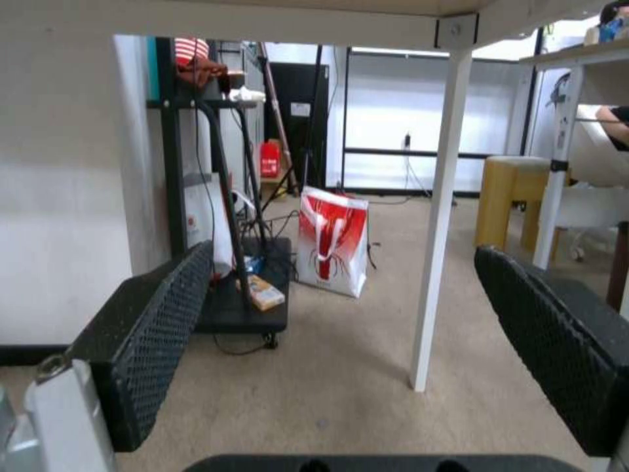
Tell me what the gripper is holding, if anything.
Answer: nothing, it's empty
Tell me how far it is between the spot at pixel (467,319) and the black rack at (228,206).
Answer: 97.1 centimetres
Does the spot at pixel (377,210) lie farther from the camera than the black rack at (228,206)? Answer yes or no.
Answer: yes
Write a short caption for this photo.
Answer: View under a table in a cluttered workspace
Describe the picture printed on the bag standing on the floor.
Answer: a red lobster
